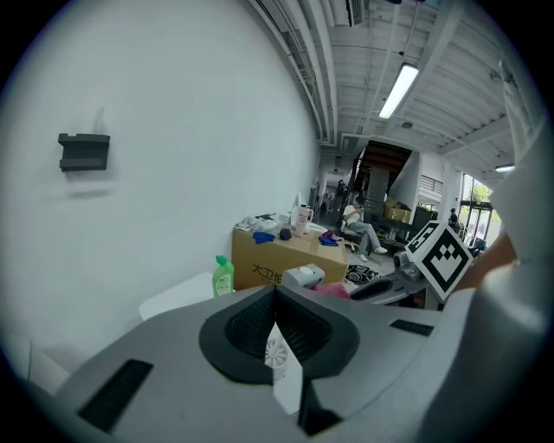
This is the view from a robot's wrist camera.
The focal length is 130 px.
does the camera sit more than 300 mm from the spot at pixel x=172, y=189 yes
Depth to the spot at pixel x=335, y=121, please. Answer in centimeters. 199.0
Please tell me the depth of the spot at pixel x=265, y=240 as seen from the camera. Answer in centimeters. 83.7
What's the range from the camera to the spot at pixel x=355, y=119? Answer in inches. 84.0
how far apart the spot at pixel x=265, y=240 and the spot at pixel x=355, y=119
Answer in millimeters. 3251
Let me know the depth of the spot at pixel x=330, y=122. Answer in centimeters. 210.9
